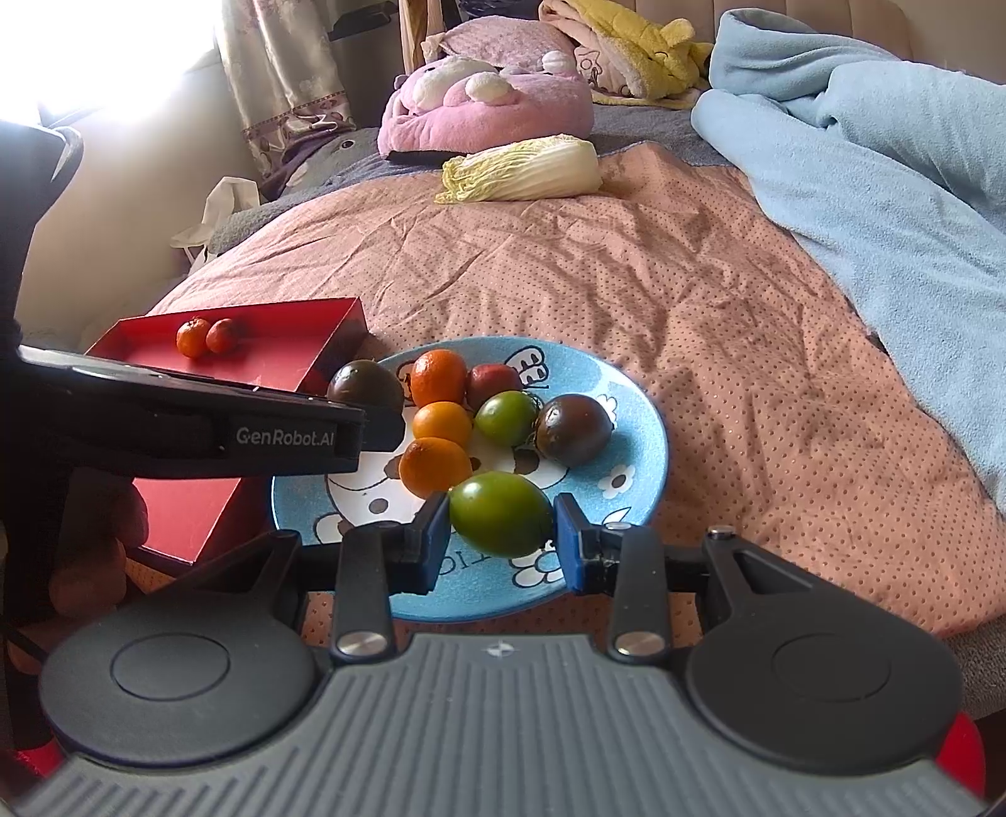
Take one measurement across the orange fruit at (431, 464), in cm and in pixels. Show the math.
Real size ~ 3.4 cm
Edges: (401, 479), (462, 449)
Size in pixels = sqrt((462 - 401)**2 + (479 - 449)**2) = 68 px
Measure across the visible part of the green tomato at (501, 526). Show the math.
Real size ~ 2.5 cm
Edges: (501, 472), (501, 557)
Size in pixels = 557 - 472 = 85 px
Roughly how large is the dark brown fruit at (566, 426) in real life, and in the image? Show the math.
Real size ~ 3.8 cm
Edges: (539, 413), (606, 445)
Size in pixels = sqrt((606 - 539)**2 + (445 - 413)**2) = 74 px
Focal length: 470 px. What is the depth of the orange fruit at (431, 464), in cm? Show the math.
Distance from the camera = focal length * real size / size in pixels = 470 * 3.4 / 68 = 23.5 cm
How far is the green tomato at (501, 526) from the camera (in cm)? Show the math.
Distance from the camera = focal length * real size / size in pixels = 470 * 2.5 / 85 = 13.8 cm
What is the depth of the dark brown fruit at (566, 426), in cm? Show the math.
Distance from the camera = focal length * real size / size in pixels = 470 * 3.8 / 74 = 24.1 cm
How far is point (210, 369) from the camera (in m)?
0.351
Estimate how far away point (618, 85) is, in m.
1.011
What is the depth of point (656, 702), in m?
0.044
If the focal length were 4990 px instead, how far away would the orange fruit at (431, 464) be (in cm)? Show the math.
Distance from the camera = focal length * real size / size in pixels = 4990 * 3.4 / 68 = 249.5 cm
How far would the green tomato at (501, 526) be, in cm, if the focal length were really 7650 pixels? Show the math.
Distance from the camera = focal length * real size / size in pixels = 7650 * 2.5 / 85 = 225.0 cm
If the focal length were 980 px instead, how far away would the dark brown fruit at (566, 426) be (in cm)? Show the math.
Distance from the camera = focal length * real size / size in pixels = 980 * 3.8 / 74 = 50.3 cm
